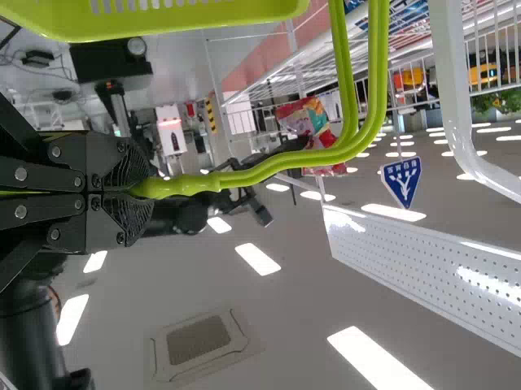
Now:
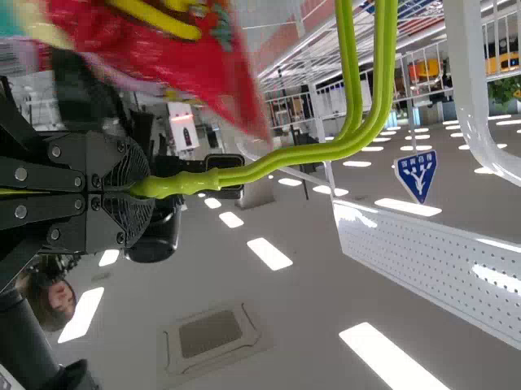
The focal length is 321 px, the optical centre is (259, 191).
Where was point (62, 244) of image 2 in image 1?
on the gripper
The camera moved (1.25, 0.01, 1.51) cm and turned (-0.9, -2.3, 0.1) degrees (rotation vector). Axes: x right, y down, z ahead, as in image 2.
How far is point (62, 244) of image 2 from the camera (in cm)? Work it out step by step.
In image 1: it moves with the camera, so can't triangulate
Depth ≈ 13.7 cm
